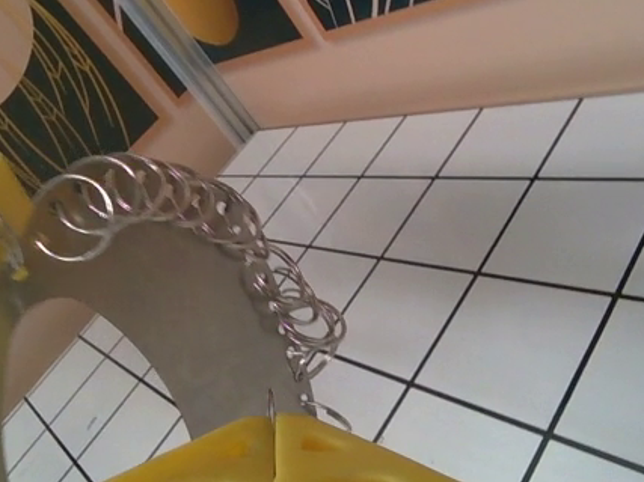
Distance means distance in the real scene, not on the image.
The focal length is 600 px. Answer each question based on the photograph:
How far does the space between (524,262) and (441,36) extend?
27.4 centimetres

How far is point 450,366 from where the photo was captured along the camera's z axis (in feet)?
1.354

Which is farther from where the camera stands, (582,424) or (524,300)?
(524,300)

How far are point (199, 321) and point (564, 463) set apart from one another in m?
0.242

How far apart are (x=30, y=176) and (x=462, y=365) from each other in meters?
0.623

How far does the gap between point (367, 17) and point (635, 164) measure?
1.040 ft

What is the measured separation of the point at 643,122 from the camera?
18.66 inches

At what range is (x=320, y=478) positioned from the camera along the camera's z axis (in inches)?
2.82

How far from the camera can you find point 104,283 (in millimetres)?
161

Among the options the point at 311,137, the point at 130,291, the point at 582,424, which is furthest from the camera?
the point at 311,137

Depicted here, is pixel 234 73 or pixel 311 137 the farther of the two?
pixel 234 73

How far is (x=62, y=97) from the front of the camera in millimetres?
781

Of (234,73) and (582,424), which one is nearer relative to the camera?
(582,424)

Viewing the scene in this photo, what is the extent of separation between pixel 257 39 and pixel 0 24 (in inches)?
13.09

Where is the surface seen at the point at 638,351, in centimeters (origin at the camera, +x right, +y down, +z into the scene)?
(17.6, 6.2, 35.2)

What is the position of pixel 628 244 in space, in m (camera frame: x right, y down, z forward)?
(0.197, 0.002, 0.405)

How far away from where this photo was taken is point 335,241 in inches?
23.19

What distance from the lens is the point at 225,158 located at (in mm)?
953

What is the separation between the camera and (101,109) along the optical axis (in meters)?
0.816

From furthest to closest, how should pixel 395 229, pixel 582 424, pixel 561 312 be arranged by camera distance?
1. pixel 395 229
2. pixel 561 312
3. pixel 582 424

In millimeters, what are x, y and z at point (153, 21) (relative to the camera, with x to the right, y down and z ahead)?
(-244, -318, 834)

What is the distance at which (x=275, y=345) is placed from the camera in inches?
7.66

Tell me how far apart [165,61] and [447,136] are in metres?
0.473
